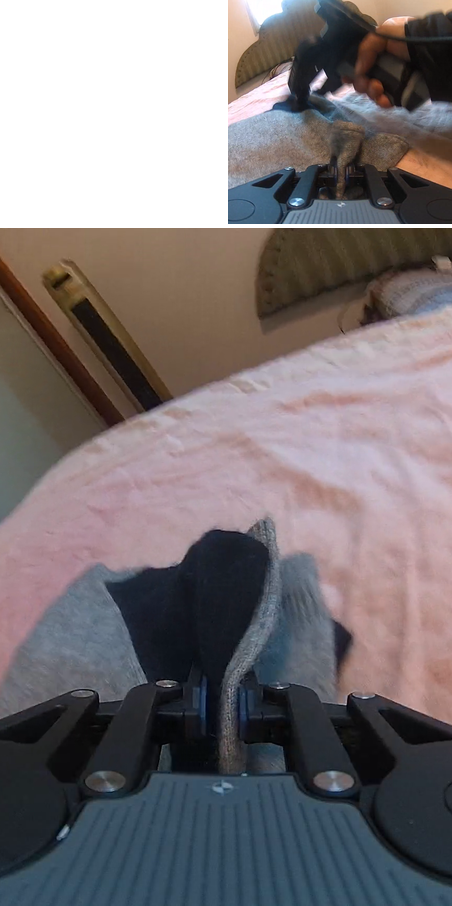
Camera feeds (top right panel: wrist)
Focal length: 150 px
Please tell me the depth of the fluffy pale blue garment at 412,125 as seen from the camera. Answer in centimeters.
17.7
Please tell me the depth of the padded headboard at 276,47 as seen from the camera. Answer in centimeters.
129.8
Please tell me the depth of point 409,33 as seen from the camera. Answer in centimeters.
11.5
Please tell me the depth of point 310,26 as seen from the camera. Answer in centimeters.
143.0
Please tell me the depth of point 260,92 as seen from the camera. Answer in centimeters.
55.5
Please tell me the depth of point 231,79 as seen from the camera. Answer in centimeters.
112.0
